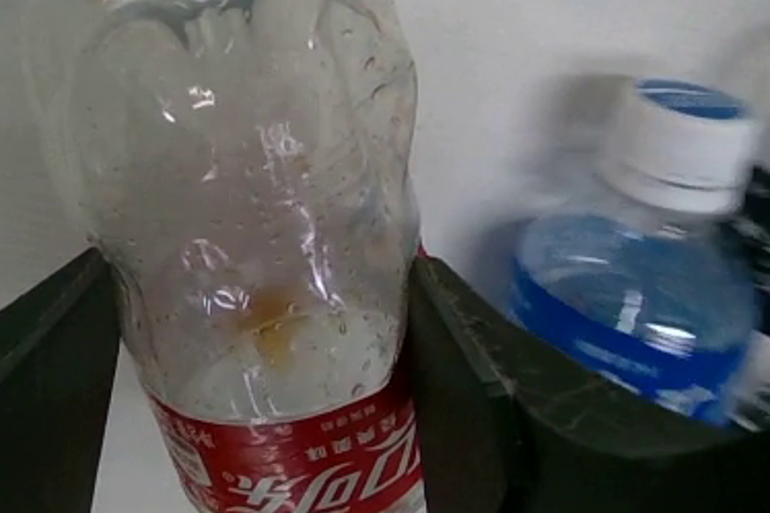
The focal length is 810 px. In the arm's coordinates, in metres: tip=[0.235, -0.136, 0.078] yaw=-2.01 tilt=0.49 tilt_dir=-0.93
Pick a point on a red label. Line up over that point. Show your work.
Red label: at (305, 476)
Spot straight below the gripper: (264, 271)
Offset right in the image ≈ 0.000 m
Offset up in the image ≈ -0.018 m
Image right, in the arm's axes = (cos(yaw), sin(yaw)) = (cos(-2.01), sin(-2.01)) = (-0.425, -0.905)
Image up, in the arm's axes = (-sin(yaw), cos(yaw)) = (0.905, -0.425)
Move = offset right · image right + offset up · image up = 0.000 · (-0.425, -0.905) + (-0.018) · (0.905, -0.425) = (-0.016, 0.008) m
Target = tip + move = (0.235, -0.136) + (-0.016, 0.008) = (0.219, -0.128) m
Distance to move = √((-0.016)² + 0.008²) = 0.018 m
Lined up before the move (within 0.02 m)? 0.018 < 0.02, so yes
